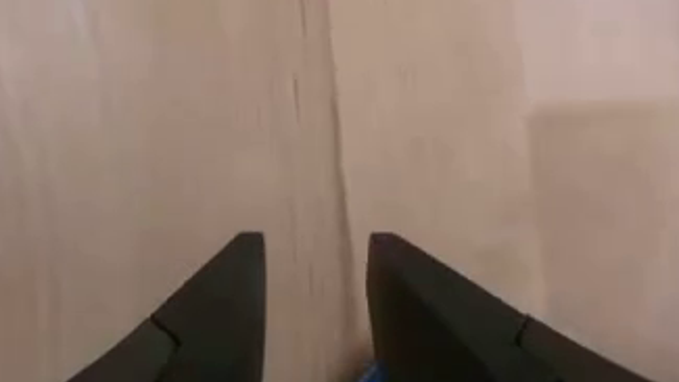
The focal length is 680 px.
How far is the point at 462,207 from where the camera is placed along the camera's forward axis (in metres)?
0.154

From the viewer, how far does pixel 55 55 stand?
12.2cm

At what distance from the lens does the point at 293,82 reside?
14.0 centimetres

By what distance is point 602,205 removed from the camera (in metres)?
0.168

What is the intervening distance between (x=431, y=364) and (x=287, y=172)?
65 millimetres

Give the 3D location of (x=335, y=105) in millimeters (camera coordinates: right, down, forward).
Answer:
(-1, -18, 143)

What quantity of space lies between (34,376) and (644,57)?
15.7cm

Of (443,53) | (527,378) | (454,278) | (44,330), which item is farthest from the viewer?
(443,53)

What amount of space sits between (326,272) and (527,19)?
0.076 m

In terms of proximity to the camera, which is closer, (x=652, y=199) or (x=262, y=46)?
(x=262, y=46)

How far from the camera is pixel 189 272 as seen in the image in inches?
5.17

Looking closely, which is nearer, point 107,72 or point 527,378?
point 527,378

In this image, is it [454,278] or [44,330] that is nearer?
[454,278]

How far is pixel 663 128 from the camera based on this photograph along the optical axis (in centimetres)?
17.5

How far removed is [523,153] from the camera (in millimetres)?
160

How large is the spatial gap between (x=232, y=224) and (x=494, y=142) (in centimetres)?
6.3

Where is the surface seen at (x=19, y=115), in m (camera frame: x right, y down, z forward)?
(-0.060, -0.014, 0.120)

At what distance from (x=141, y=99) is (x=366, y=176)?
0.050m

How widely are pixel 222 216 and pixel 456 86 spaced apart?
60mm

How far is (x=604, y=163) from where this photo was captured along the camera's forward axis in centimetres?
16.8

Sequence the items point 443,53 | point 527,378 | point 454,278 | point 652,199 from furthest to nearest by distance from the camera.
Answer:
point 652,199, point 443,53, point 454,278, point 527,378

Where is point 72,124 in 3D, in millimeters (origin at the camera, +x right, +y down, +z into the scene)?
(-51, -13, 123)

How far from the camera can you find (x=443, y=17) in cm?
15.3
